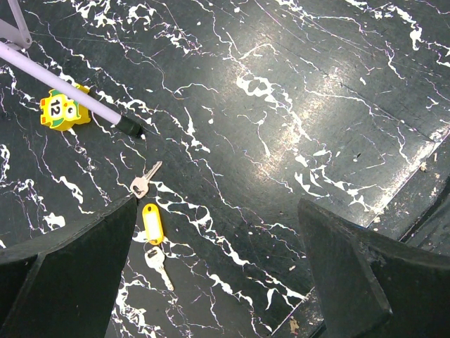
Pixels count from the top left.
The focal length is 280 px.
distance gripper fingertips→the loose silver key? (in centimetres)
20.8
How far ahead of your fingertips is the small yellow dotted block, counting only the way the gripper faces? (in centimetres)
21.3
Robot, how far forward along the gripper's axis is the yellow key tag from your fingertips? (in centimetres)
8.0
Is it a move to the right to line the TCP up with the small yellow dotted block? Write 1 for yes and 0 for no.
0
